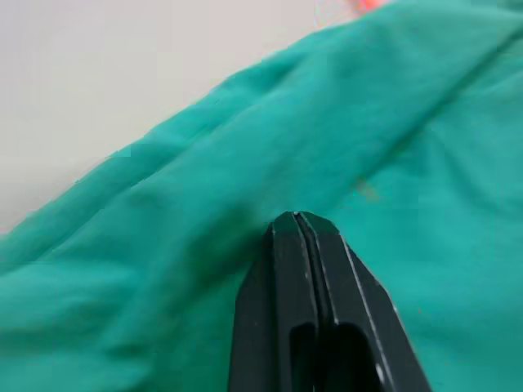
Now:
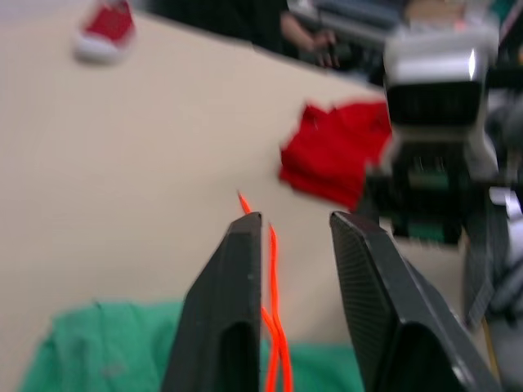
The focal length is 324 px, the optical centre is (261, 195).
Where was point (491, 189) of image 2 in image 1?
out of view
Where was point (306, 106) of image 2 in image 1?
out of view
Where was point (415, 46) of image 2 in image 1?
out of view
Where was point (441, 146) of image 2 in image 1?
out of view
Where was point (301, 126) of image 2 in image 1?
out of view
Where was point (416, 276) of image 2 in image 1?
on the gripper
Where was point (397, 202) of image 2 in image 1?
out of view
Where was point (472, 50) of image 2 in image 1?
out of view
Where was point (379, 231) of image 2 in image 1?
on the gripper
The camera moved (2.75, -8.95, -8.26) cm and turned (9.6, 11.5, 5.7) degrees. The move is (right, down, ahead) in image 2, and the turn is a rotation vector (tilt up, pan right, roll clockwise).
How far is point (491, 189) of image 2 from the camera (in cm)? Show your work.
Same point in image 1: out of view, so can't triangulate
Depth ≈ 16.2 cm
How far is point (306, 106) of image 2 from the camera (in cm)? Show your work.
Same point in image 1: out of view, so can't triangulate
Depth ≈ 49.3 cm
